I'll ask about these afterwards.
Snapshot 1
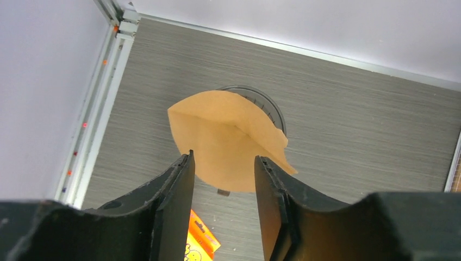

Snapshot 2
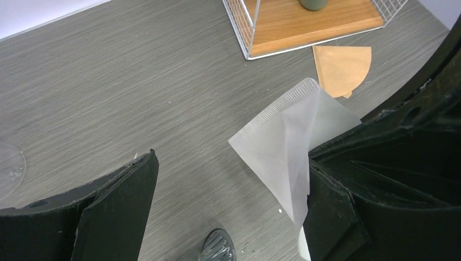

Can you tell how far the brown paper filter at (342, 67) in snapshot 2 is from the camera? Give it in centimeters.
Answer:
44.4 centimetres.
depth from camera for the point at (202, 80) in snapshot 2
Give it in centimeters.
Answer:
42.3 centimetres.
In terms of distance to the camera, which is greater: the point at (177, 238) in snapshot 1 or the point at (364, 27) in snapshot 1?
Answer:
The point at (364, 27) in snapshot 1.
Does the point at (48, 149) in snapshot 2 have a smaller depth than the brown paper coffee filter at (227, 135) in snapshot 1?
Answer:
No.
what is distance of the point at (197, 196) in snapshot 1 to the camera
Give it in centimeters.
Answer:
44.3 centimetres.
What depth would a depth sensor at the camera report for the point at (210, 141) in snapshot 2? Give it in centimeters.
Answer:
38.6 centimetres.
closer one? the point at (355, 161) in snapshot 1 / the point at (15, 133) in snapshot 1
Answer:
The point at (15, 133) in snapshot 1.
